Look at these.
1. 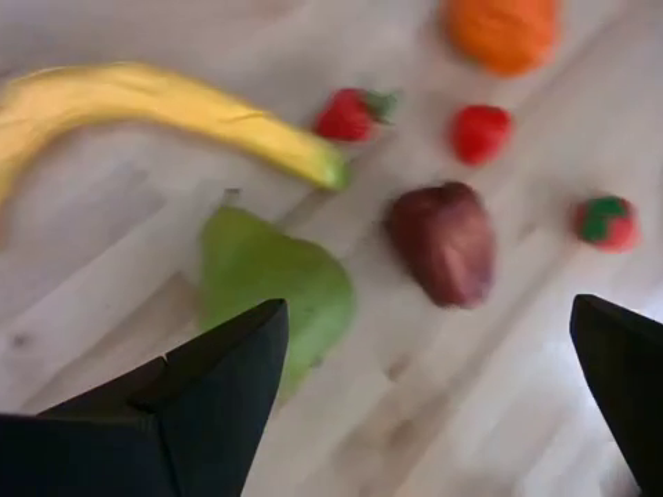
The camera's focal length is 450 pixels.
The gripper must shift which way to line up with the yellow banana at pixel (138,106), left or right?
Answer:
left
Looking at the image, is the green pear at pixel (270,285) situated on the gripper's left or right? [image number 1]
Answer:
left
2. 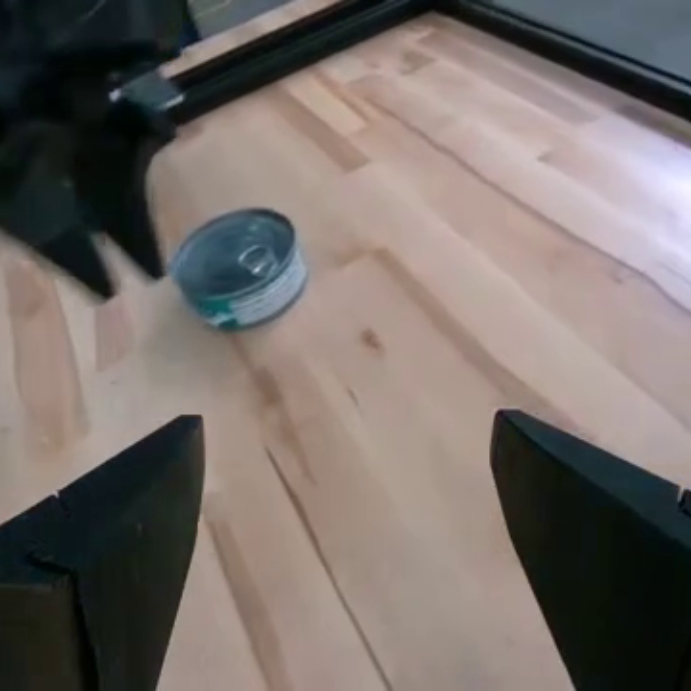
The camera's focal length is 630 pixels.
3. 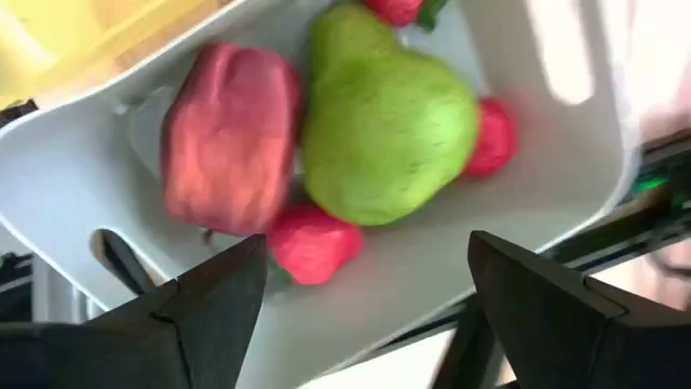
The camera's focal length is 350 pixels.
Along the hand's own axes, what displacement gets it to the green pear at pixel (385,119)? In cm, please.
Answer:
right by 0.4, up by 3.6, forward by 3.3
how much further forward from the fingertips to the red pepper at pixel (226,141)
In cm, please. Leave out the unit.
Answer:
3.1
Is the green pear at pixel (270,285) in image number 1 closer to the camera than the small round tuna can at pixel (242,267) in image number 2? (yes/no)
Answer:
yes
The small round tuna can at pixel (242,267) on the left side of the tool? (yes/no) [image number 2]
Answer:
yes
